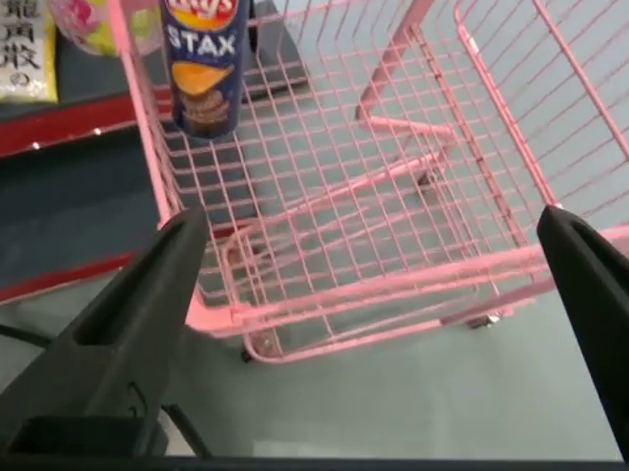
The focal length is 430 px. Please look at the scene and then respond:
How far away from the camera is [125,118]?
59.0 centimetres

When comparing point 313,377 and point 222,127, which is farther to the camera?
point 313,377

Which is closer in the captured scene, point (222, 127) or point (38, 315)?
point (222, 127)

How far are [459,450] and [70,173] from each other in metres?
1.033

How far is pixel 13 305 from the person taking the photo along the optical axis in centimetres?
96.0

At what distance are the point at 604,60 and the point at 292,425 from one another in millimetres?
1382

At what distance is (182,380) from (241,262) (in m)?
0.289

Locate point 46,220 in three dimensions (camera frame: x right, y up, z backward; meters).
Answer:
(-0.556, 0.031, -0.928)

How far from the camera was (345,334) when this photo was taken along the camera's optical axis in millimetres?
957

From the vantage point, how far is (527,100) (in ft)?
4.000

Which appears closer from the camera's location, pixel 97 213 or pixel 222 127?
pixel 222 127

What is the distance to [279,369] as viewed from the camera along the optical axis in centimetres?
95.2

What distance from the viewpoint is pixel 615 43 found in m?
1.297

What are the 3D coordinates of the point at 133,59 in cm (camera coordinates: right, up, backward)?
(-14.1, 13.7, -34.5)

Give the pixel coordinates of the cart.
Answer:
(353, 295)

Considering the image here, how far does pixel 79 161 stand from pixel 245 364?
0.569 meters

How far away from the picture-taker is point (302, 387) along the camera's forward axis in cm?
94.4

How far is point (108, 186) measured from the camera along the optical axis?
3.096 feet

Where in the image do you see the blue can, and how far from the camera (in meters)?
(205, 66), 0.348 meters
